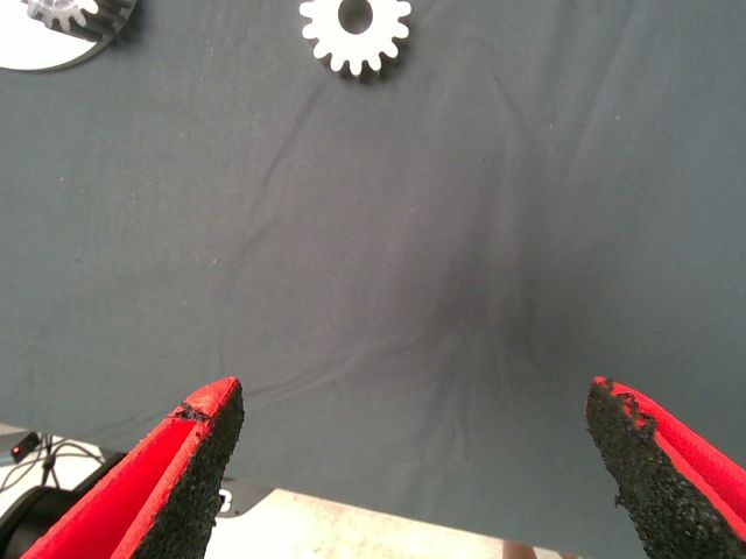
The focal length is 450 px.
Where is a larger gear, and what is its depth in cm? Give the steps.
Location: (351, 49)
Opposite edges: (305, 38), (405, 38)
Size in the image = 405 - 305 = 100 px
Actual size ≈ 4.6 cm
Depth = focal length · actual size / size in the image = 450 · 4.6 / 100 = 20.7 cm
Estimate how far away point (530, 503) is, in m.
0.317
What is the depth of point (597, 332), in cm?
27.7
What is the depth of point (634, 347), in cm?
28.0
